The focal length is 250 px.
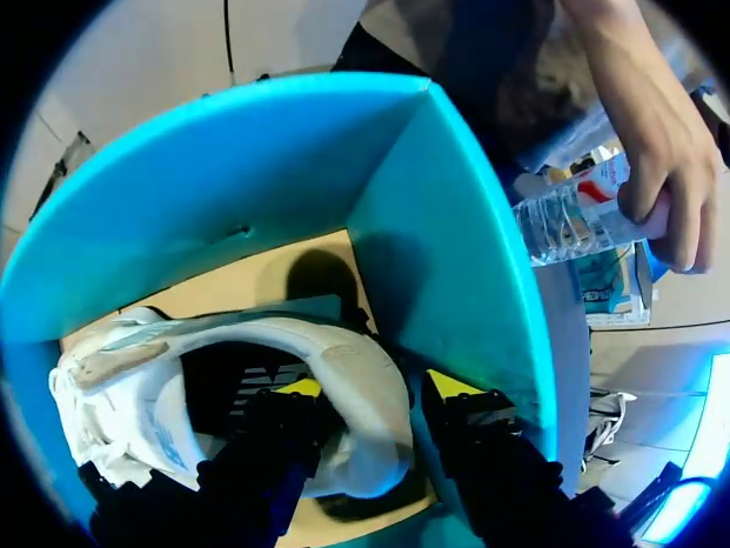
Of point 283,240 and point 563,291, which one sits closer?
point 283,240

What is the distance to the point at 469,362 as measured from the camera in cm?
8.2

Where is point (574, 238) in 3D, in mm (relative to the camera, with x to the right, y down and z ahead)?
(163, -30, 141)

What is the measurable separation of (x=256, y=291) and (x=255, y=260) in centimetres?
2.2

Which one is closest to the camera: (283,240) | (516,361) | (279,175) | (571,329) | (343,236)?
(516,361)

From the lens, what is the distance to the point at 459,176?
0.201 feet

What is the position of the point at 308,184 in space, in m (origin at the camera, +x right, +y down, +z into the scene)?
(-0.024, -0.038, 0.099)

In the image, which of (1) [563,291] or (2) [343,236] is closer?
(2) [343,236]

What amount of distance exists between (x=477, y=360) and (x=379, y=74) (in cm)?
9.8

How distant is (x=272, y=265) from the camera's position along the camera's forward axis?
16.8 cm

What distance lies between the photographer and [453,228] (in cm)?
7.1

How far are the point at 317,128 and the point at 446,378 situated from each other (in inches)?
4.05

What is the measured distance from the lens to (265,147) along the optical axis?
0.065 metres

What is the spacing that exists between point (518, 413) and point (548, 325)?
24.6 cm

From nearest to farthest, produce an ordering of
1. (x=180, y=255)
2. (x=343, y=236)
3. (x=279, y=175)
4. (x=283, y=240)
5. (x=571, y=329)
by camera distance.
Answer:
1. (x=279, y=175)
2. (x=180, y=255)
3. (x=283, y=240)
4. (x=343, y=236)
5. (x=571, y=329)

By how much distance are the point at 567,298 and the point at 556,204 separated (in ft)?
0.589

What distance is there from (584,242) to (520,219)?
6.9cm

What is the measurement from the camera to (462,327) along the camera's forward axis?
81 millimetres

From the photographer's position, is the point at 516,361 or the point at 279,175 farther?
the point at 279,175

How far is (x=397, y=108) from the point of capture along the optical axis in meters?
0.065

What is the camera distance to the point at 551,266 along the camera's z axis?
0.814 feet

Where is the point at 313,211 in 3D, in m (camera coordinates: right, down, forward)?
(-0.028, -0.034, 0.130)

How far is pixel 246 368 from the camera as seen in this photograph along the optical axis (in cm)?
11.6
